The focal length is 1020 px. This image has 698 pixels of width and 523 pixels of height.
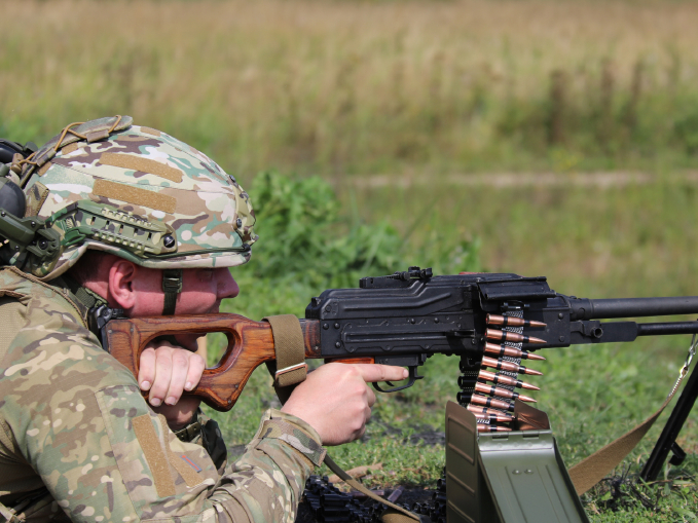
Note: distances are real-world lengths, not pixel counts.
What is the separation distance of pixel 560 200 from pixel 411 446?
8254 mm

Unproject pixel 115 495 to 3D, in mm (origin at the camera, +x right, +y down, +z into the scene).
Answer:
(-661, 663, 2859)

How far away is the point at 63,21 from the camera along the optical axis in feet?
56.1

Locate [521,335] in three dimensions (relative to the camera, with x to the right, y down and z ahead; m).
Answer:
(0.63, 0.27, 3.70)

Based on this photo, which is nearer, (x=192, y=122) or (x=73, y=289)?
(x=73, y=289)

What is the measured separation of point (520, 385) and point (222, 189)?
52.0 inches

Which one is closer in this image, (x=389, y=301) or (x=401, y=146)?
(x=389, y=301)

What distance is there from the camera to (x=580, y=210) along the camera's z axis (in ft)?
39.6

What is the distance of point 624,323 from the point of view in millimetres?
3861

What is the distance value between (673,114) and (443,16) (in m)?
7.87

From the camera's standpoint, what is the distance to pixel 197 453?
3.30 metres

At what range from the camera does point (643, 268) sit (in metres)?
9.84

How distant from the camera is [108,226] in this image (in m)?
3.19

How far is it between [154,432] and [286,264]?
4619 mm

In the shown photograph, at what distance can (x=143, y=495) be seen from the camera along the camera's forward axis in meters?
2.89

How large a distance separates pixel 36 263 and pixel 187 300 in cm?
52

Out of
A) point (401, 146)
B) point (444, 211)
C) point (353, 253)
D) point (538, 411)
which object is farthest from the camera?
point (401, 146)

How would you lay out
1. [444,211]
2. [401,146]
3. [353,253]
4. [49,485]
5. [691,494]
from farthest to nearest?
[401,146]
[444,211]
[353,253]
[691,494]
[49,485]

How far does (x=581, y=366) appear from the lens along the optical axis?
21.7 feet

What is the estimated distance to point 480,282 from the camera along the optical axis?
3.69 metres

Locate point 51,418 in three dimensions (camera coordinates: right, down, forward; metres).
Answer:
(-0.84, 0.44, 2.85)

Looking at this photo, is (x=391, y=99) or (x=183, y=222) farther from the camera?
(x=391, y=99)

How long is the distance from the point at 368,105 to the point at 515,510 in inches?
519
